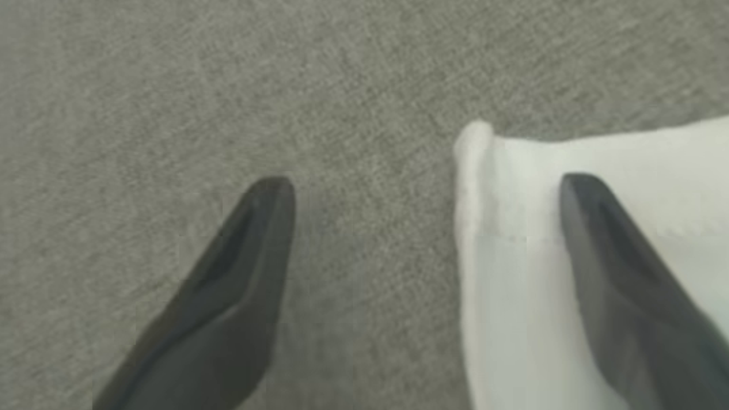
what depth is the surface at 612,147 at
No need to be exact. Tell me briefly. Maybe 0.10 metres.
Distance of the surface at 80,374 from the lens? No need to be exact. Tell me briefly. Maybe 0.11 metres.
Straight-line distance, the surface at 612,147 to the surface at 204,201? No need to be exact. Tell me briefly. ~0.07 metres
